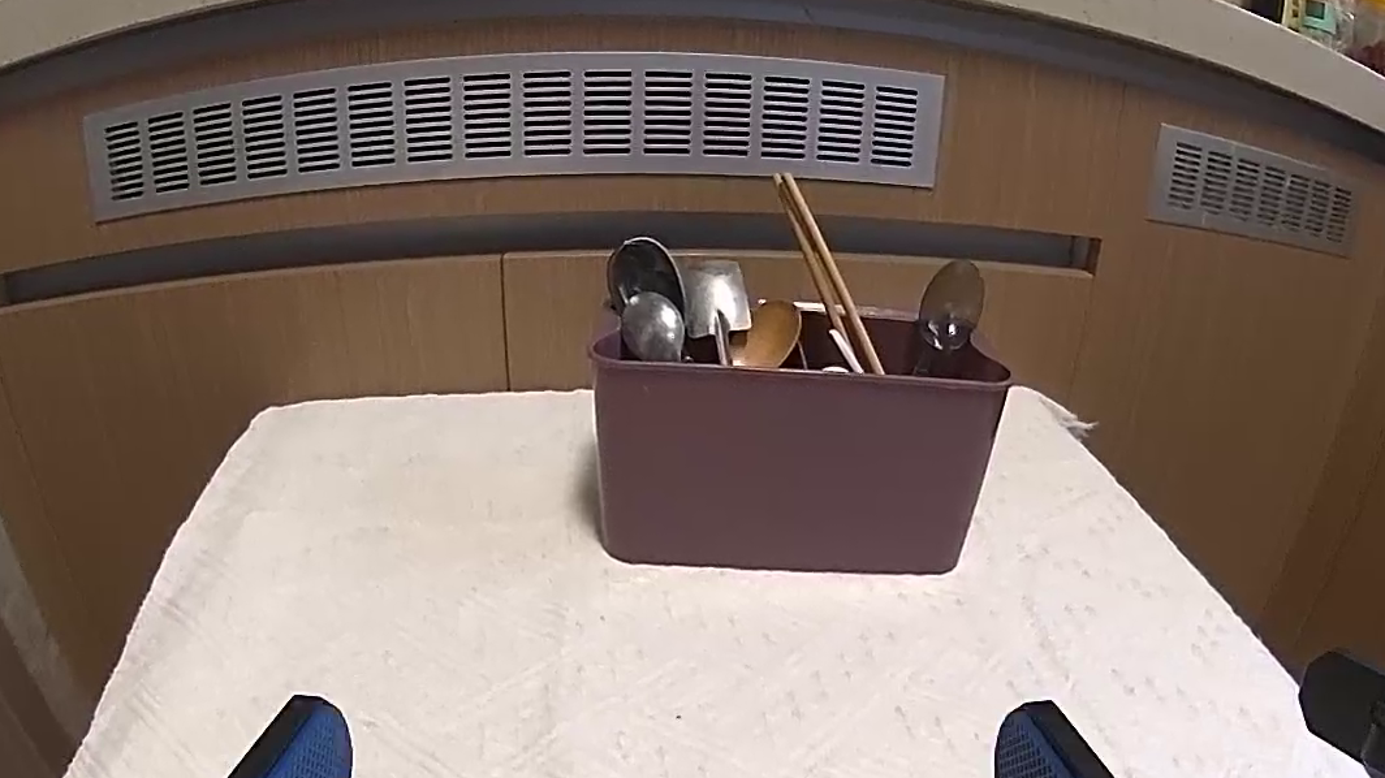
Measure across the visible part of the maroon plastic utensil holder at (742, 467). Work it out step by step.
Actual size ≈ 17.6 cm
Opposite edges: (598, 443), (992, 443)
Apparent size = 992 - 598 = 394 px
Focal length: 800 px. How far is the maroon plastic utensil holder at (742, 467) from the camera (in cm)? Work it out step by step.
Distance from the camera = focal length · actual size / apparent size = 800 · 17.6 / 394 = 35.7 cm
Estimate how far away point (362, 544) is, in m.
0.377
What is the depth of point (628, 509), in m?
0.362
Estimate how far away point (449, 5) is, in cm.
41.1
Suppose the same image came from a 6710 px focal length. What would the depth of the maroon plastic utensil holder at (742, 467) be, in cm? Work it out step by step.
Distance from the camera = focal length · actual size / apparent size = 6710 · 17.6 / 394 = 299.7 cm
